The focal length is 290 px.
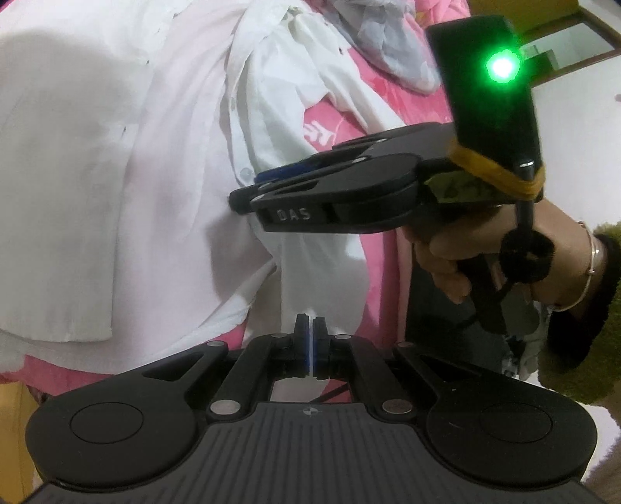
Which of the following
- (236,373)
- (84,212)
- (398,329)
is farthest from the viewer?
(398,329)

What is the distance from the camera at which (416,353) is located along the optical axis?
0.084 metres

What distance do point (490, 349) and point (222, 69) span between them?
447mm

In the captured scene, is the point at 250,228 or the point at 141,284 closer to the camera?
the point at 141,284

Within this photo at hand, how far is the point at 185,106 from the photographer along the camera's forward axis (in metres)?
0.184

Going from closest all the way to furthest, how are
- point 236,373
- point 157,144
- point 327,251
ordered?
point 236,373 → point 157,144 → point 327,251

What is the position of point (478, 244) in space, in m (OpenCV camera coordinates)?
(0.077, -0.005, 0.116)

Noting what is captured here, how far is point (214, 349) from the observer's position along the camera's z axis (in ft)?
0.283

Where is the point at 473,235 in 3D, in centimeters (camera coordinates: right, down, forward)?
(7.4, -0.9, 11.6)

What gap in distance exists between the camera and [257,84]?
0.210 metres

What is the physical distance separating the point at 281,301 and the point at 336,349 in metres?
0.098

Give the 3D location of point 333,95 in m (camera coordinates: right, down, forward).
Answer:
(0.027, -0.199, 0.314)

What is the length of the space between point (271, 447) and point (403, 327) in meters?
0.235

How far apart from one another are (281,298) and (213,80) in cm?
19.3

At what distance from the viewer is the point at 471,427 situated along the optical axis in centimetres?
4.8

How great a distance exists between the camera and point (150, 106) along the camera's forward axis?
0.165 metres

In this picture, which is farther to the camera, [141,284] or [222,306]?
[222,306]

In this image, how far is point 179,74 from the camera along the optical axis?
0.606 feet

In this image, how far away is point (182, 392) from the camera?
6.1 cm

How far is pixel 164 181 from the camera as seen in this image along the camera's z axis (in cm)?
16.4

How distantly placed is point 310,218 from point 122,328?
12.1 centimetres

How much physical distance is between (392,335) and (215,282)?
0.195 m

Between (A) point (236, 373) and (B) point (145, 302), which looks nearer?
(A) point (236, 373)
